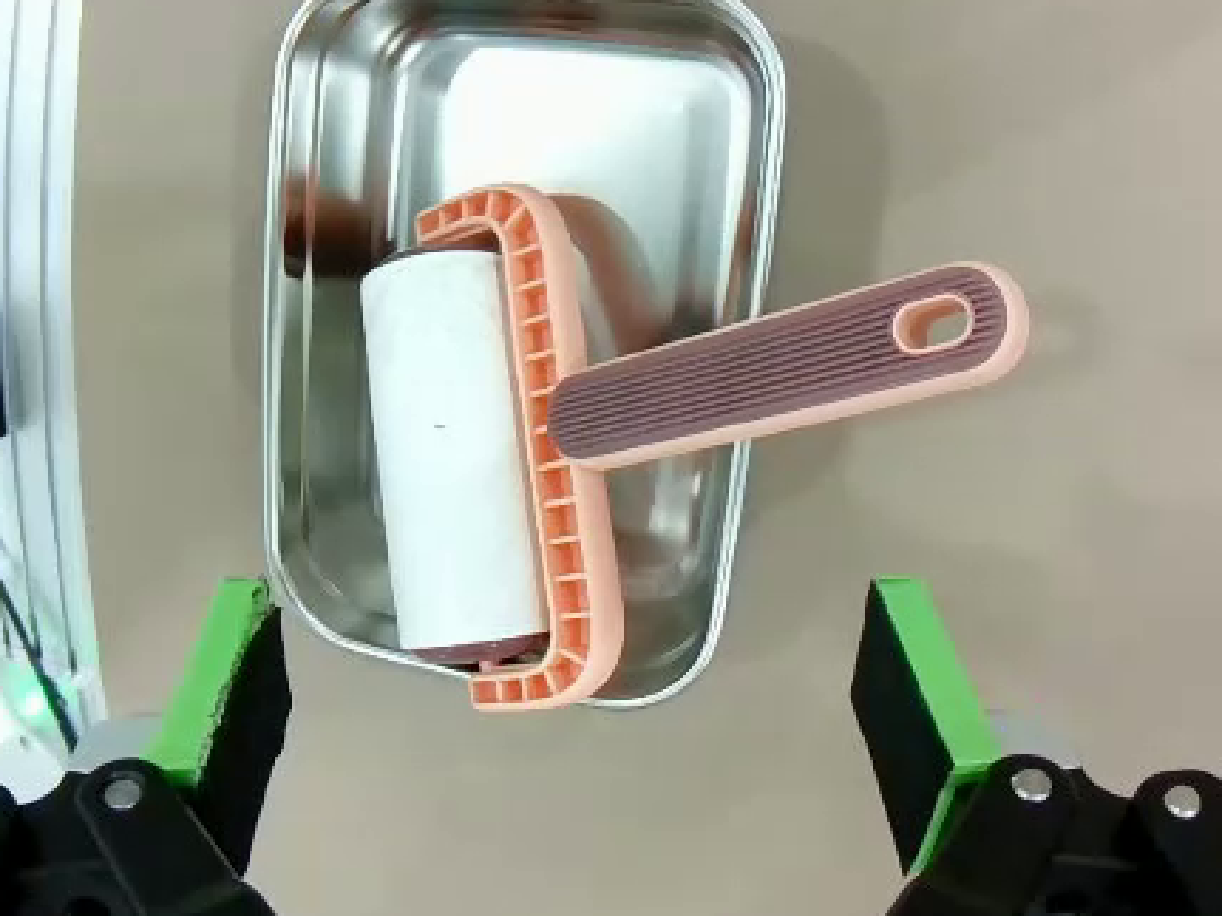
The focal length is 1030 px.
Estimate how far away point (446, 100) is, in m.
0.295
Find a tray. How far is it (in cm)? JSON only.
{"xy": [608, 89], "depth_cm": 28.4}
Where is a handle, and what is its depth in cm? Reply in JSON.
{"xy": [942, 330], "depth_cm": 19.5}
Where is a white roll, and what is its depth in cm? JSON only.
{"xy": [438, 350], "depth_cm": 25.4}
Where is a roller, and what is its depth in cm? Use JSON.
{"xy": [494, 466], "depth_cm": 25.0}
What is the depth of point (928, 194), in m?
0.273
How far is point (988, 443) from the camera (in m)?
0.282
